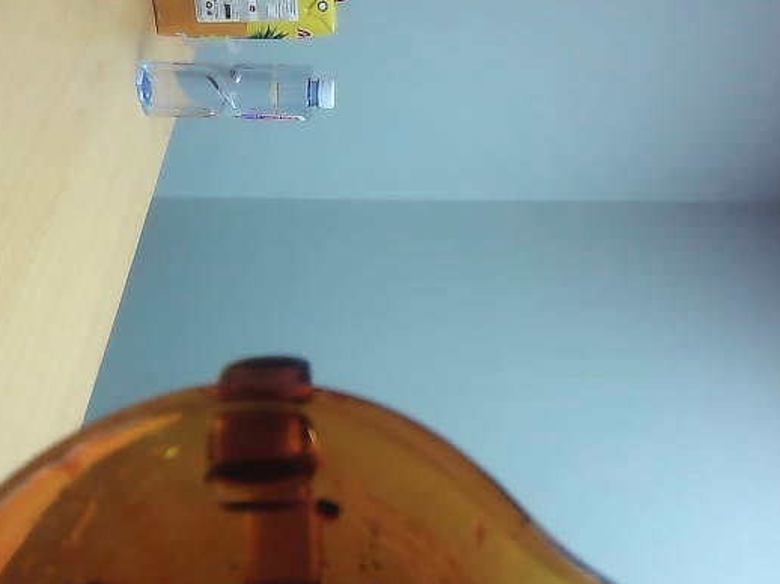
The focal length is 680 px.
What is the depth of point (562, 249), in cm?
240.7
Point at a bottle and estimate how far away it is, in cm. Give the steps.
Location: (235, 88)
Endpoints: (135, 87), (334, 96)
Span in the image = sqrt((334 - 135)^2 + (96 - 87)^2) = 199 px
True span ≈ 23.5 cm
Distance = focal length * true span / span in the image = 680 * 23.5 / 199 = 80.3 cm
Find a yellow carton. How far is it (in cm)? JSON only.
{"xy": [244, 11], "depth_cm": 84.9}
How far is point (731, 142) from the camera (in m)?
2.291
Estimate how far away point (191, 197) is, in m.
2.579
